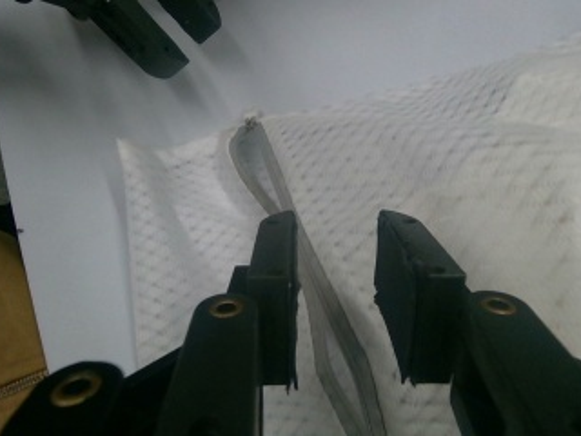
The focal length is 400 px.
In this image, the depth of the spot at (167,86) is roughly 246 mm.
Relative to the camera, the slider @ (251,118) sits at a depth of 226 mm.
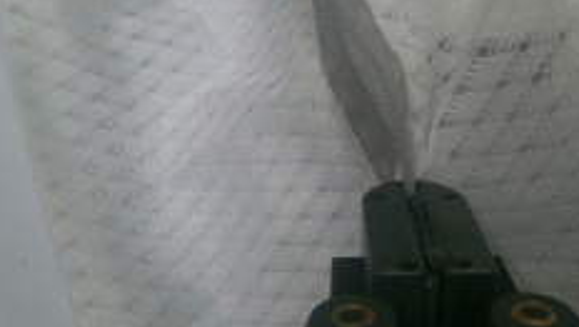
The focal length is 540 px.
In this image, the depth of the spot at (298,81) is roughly 130 mm.
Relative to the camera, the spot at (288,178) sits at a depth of 133 mm.
